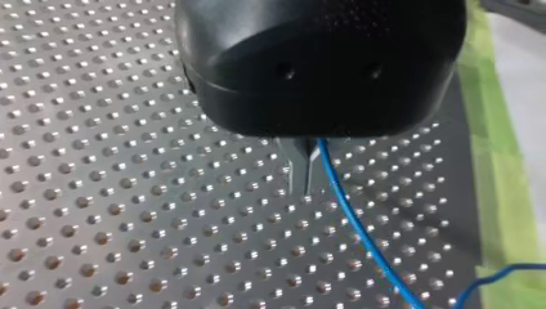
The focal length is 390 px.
Prompt: please estimate depth for the green tape
Measure in inches. Number only.
Response: 13.8

Prompt: how far away is the surface at (x=71, y=201) from the camera in this shot
Measure in inches. Number only.
Response: 9.7

Prompt: What distance is the surface at (x=18, y=169) from the camera at? Measure in inches. Number only.
Response: 9.8

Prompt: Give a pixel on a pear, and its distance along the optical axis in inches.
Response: Pear not found

